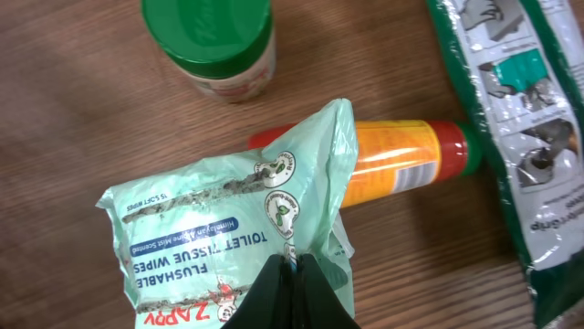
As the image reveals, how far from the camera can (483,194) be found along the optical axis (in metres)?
0.23

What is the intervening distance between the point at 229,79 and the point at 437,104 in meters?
0.17

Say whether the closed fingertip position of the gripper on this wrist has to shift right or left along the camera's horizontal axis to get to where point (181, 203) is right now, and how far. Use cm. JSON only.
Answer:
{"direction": "left", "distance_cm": 4.4}

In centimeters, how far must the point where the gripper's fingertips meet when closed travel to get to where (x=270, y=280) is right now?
2.2

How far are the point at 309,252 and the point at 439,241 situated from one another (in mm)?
173

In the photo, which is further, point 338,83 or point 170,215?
point 338,83

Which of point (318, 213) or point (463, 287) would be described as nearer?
point (318, 213)

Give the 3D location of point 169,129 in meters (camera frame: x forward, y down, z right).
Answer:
(0.232, -0.028, -0.097)

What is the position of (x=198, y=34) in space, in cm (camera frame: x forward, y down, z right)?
(14.8, -6.6, -4.7)

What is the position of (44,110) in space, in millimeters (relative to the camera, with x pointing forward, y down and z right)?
(231, -43, -196)

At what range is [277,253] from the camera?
106 millimetres

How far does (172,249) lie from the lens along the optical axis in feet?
0.38

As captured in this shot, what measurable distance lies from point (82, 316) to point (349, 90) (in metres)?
0.27

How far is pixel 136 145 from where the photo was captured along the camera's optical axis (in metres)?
0.23

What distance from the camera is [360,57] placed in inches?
9.32

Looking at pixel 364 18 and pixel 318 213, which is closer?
pixel 318 213

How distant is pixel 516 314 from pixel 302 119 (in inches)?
9.03

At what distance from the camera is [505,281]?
233 millimetres

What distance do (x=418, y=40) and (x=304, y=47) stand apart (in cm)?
9.3

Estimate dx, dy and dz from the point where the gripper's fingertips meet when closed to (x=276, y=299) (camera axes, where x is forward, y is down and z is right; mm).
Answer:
(-29, -3, -3)

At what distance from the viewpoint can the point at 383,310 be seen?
23.0cm

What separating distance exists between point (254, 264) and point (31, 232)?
0.731 feet

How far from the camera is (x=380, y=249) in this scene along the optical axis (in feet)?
0.76

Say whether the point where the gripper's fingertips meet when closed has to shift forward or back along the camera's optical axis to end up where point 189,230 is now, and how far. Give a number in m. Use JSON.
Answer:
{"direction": "forward", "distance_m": 0.021}

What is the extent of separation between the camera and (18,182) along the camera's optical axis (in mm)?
228
